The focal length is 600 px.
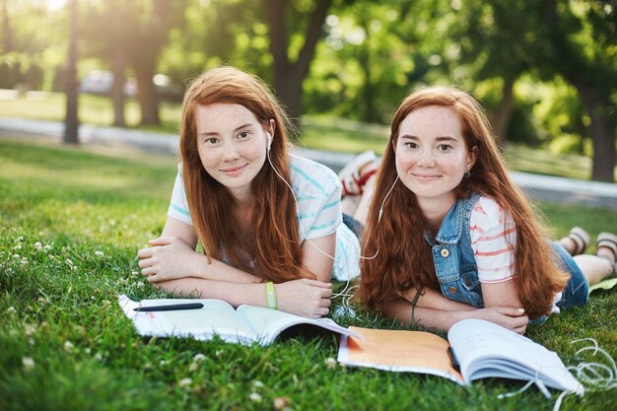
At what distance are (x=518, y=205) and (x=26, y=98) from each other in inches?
1120

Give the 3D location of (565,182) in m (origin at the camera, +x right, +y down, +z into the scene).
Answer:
(5.38, -0.47, 12.49)

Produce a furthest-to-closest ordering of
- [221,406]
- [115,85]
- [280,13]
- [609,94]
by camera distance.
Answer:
1. [115,85]
2. [280,13]
3. [609,94]
4. [221,406]

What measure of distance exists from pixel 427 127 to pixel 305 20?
63.8 ft

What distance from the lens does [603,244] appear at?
4953 mm

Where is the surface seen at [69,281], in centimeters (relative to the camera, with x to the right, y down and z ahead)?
(-126, 40, 315)

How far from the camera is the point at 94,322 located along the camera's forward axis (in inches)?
103

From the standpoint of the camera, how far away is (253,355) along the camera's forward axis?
2.47m

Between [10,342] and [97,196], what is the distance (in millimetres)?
4572

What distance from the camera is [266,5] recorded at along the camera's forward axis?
1716 centimetres

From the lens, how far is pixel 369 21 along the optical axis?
24453mm

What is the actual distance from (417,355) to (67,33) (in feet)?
63.1

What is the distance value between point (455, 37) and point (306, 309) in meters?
14.1

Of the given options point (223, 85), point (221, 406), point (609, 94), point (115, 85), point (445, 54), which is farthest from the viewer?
point (445, 54)

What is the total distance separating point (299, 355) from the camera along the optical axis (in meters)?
2.57

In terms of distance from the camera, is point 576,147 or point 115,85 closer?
point 115,85

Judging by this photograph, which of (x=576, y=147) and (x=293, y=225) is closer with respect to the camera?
(x=293, y=225)

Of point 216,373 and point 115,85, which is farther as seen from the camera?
point 115,85

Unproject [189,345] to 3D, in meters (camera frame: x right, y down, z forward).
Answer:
(-0.51, 0.60, 2.54)

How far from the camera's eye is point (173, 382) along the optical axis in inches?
89.4

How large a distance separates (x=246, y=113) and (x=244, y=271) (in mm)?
939

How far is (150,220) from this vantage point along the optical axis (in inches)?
214

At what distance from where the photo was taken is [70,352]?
228cm
